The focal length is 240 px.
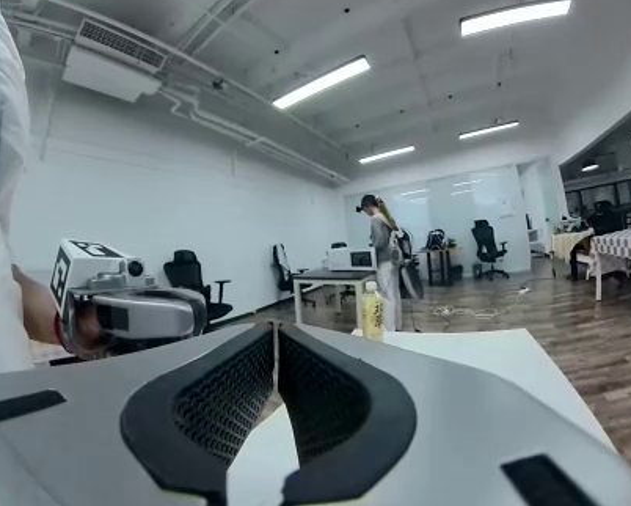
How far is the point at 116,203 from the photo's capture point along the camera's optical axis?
192.7 centimetres

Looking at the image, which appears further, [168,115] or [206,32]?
[168,115]

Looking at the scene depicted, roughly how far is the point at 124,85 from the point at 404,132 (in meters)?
5.573

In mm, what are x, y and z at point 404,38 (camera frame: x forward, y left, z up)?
(2226, -1245, 2607)

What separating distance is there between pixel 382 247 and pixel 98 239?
2.941 metres

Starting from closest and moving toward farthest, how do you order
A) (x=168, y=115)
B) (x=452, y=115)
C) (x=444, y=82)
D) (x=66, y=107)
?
(x=66, y=107) < (x=168, y=115) < (x=444, y=82) < (x=452, y=115)

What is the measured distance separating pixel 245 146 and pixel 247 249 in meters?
1.681

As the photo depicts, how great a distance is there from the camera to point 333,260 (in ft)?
9.151

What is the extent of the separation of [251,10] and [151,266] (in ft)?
9.922

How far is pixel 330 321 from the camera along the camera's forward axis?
10.592 ft

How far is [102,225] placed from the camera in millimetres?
1821

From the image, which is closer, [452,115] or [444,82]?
[444,82]

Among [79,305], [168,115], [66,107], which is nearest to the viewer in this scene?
[79,305]

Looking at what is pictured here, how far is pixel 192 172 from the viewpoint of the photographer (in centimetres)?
270.6

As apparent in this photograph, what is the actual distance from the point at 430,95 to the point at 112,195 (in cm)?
510.7

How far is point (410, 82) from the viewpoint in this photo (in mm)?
3188

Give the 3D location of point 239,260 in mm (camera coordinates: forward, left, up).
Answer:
(3391, 1106, -125)

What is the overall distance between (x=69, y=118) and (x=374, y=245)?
3510mm

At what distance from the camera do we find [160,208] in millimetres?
2370

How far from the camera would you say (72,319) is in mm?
150

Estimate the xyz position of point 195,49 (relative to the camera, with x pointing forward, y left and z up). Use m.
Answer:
(1.773, 1.256, 2.179)

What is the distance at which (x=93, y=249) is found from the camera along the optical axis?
19.6 centimetres
